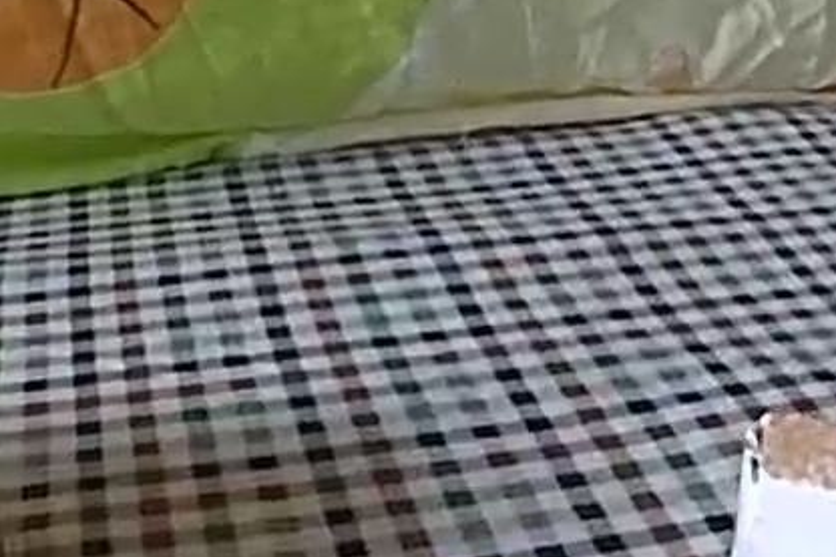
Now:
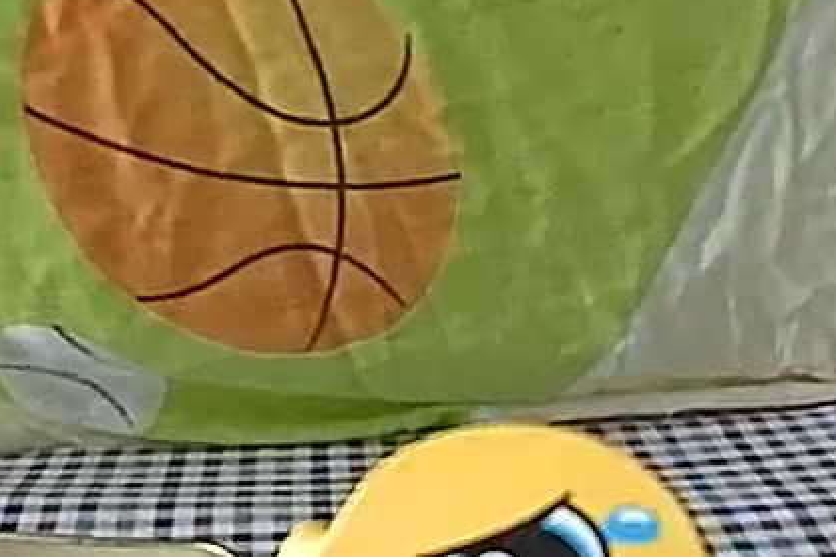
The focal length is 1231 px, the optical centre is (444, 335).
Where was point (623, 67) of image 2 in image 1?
out of view
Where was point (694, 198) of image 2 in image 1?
out of view
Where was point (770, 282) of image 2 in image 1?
out of view
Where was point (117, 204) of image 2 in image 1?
out of view
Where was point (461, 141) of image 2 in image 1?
out of view
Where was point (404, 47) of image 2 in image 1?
out of view
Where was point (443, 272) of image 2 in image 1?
out of view
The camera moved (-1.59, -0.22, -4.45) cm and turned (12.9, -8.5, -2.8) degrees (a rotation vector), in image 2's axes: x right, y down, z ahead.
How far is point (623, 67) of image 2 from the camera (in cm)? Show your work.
Match in image 1: out of view, so can't triangulate
Depth ≈ 44.2 cm
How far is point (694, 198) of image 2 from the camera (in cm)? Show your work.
Match in image 1: out of view, so can't triangulate
Depth ≈ 46.3 cm
